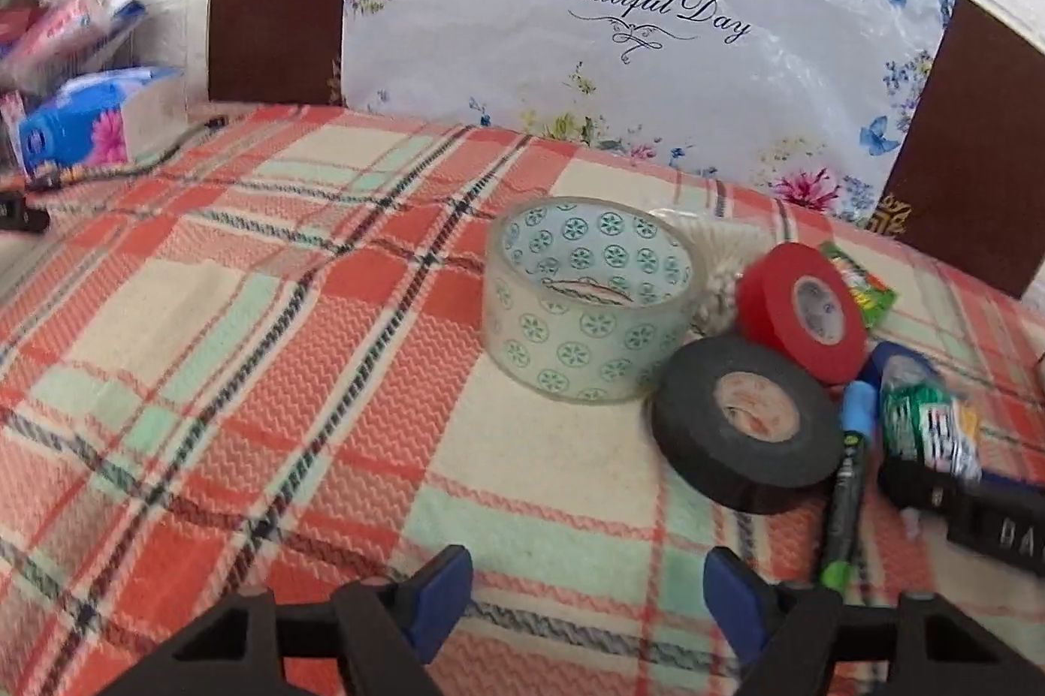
The physical width of the black tape roll at pixel <748, 420> comes out to 0.07m.
Checking the plaid tablecloth at pixel <226, 364> against the red tape roll at pixel <801, 311>, the one with less depth is the plaid tablecloth.
From the camera's viewpoint, the farther of the floral plastic bag at pixel <639, 64> and the green marker at pixel <846, 499> is the floral plastic bag.
The floral plastic bag at pixel <639, 64> and the plaid tablecloth at pixel <226, 364> sit about 0.35m from each other.
The distance between the lens and the black tape roll at pixel <748, 420> is 0.20m.
